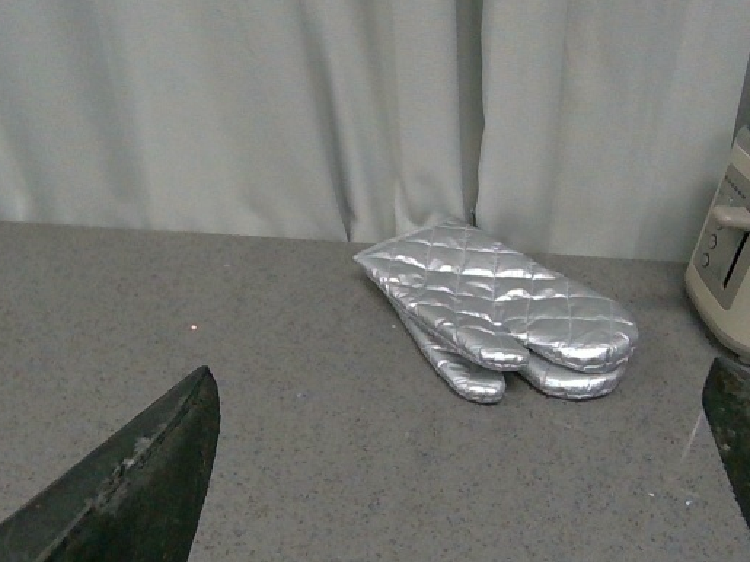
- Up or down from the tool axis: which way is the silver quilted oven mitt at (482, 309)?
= down
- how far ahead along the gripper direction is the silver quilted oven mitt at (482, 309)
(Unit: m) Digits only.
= 0.376
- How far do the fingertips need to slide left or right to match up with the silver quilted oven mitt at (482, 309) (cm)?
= 6.8 right
